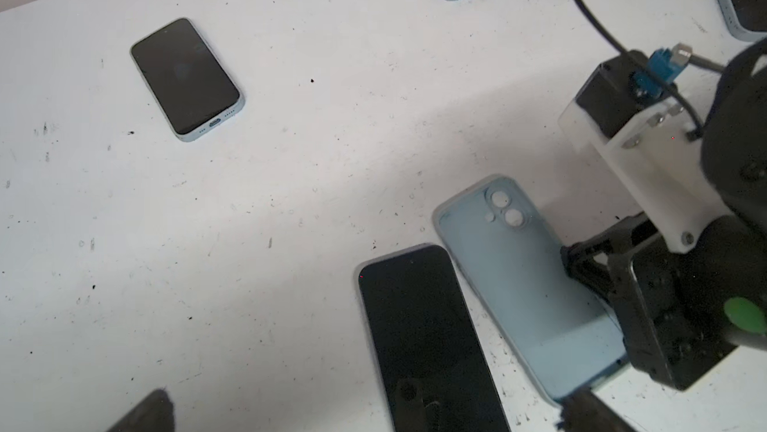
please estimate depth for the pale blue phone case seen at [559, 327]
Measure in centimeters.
27.6
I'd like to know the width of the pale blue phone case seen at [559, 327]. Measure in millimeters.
65
